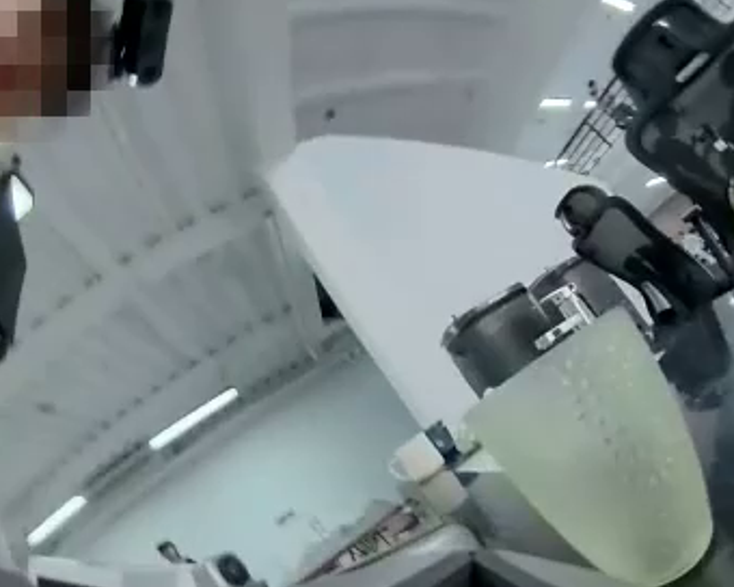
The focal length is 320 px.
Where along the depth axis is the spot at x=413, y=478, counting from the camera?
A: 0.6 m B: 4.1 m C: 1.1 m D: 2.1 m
A
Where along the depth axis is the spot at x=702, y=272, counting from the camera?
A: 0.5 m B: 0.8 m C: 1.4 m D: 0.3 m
B
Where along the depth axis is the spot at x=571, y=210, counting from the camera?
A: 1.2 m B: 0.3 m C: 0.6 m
A
